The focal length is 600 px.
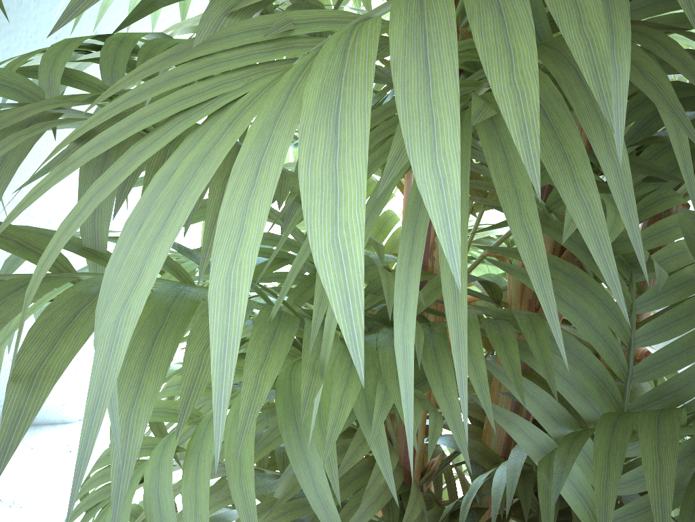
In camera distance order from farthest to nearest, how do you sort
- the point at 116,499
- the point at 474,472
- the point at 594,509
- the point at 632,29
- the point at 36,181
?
the point at 36,181
the point at 474,472
the point at 594,509
the point at 632,29
the point at 116,499

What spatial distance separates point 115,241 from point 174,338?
67mm

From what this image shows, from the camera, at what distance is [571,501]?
296 mm

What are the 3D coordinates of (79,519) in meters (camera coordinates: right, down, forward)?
(-0.71, 0.69, 1.60)

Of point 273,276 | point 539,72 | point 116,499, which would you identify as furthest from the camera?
point 273,276

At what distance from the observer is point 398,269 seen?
205mm

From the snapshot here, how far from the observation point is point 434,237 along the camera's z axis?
37cm

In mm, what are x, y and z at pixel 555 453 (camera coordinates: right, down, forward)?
(92, 85, 266)

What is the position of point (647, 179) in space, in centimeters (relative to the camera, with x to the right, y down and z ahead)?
(18, -5, 36)

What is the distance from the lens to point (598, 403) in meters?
0.30

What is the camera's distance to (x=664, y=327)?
1.06 feet

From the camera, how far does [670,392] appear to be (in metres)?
0.31

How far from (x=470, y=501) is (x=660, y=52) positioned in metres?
0.25

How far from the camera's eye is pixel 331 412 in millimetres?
234

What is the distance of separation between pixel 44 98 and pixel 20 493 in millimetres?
1765

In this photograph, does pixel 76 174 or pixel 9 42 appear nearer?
pixel 9 42

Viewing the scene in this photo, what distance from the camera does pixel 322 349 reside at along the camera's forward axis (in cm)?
22

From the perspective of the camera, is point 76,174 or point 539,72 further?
point 76,174

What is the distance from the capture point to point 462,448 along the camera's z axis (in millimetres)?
256

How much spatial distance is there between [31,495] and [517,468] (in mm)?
1758

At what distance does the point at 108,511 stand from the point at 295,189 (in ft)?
0.51

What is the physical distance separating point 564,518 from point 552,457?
0.12 metres

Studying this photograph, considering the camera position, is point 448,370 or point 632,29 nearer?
point 632,29
